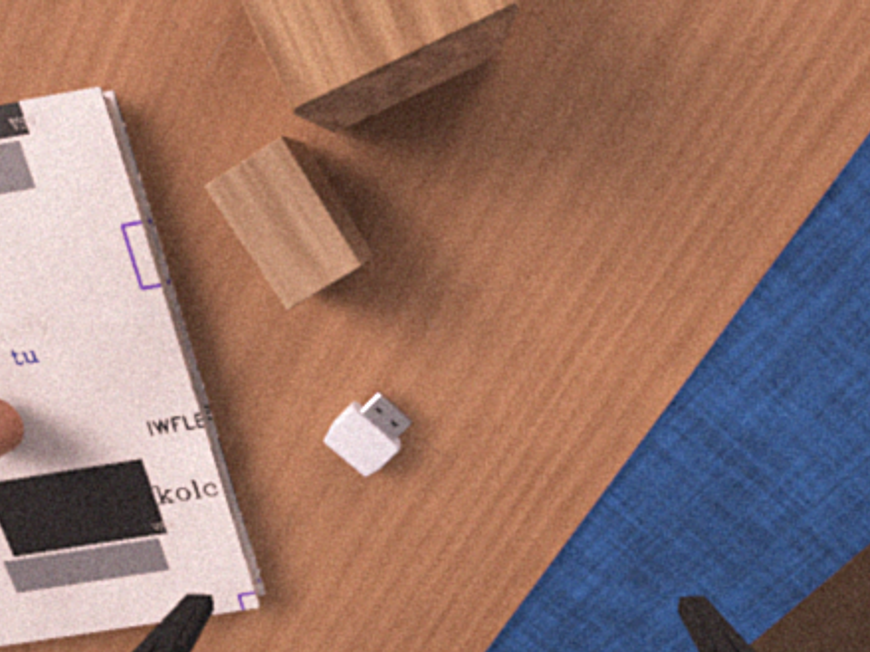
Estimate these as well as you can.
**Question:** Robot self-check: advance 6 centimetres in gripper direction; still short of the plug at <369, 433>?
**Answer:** Yes.

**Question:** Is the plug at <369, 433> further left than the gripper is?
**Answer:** Yes.

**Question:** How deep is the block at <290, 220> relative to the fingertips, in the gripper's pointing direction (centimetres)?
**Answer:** Roughly 6.8 centimetres.

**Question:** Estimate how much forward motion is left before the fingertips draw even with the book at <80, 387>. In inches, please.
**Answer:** Roughly 3.5 inches.

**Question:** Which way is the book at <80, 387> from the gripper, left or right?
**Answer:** Left.

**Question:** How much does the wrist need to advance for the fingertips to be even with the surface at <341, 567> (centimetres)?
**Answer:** Roughly 9.7 centimetres.

